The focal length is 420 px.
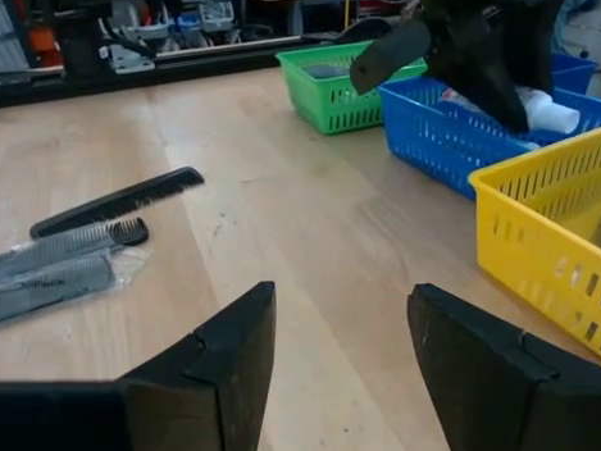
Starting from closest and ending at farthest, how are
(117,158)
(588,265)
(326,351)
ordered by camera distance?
(588,265) < (326,351) < (117,158)

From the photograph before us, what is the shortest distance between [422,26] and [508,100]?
70 mm

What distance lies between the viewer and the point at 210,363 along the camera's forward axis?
2.56 inches

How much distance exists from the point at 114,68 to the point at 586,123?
52.1cm

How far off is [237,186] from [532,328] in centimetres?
22.2

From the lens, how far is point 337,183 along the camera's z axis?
0.334 meters

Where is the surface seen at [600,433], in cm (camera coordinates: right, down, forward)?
(3.4, 2.4, 4.8)

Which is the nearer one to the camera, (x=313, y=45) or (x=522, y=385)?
(x=522, y=385)

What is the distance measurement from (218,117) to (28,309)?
0.947ft

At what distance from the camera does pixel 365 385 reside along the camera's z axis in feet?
0.615

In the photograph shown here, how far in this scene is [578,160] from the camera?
0.243 metres

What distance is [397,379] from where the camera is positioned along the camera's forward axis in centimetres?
18.9

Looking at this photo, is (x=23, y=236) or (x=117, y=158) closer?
(x=23, y=236)

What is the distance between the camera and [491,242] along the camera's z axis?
0.219 m

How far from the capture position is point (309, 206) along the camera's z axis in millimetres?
307

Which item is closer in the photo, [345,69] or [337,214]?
[337,214]

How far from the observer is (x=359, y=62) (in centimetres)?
24.8

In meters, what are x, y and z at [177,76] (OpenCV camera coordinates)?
(-0.165, -0.200, 0.565)

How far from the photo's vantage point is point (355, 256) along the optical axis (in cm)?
26.1

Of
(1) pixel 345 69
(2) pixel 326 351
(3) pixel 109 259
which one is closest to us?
(2) pixel 326 351

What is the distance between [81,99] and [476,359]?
22.08 inches

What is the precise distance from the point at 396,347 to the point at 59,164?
32.7 cm

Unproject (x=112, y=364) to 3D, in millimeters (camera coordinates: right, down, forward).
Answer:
(-89, 66, 197)
